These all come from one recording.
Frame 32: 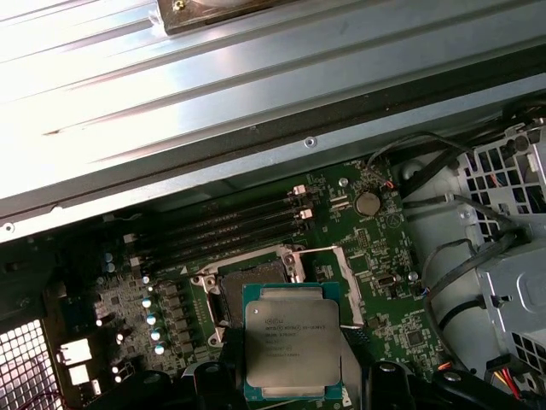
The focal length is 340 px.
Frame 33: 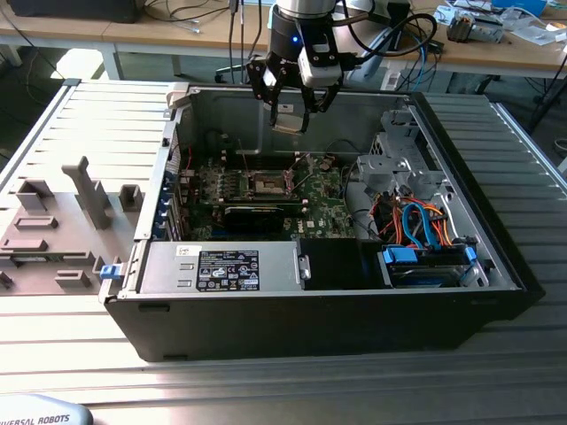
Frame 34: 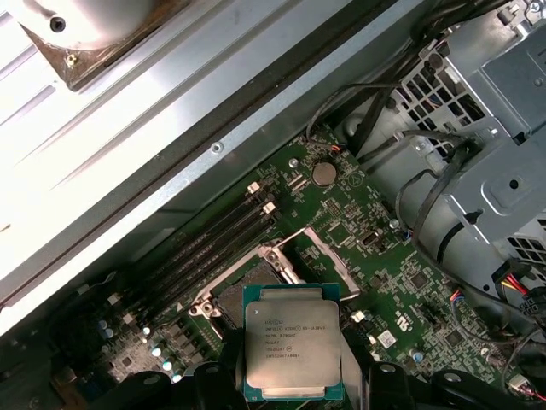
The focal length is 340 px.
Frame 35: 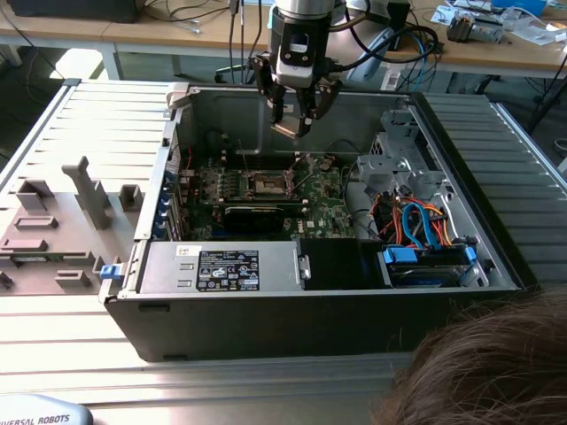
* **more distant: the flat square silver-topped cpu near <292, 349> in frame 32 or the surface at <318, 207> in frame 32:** The surface at <318, 207> in frame 32
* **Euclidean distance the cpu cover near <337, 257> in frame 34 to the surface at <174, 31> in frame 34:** 24.9cm
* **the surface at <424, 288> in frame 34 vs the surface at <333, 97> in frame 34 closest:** The surface at <333, 97> in frame 34
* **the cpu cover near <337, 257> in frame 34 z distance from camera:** 28.7cm
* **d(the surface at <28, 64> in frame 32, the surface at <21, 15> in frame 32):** 4.5cm
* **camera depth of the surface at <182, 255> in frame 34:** 29.1cm
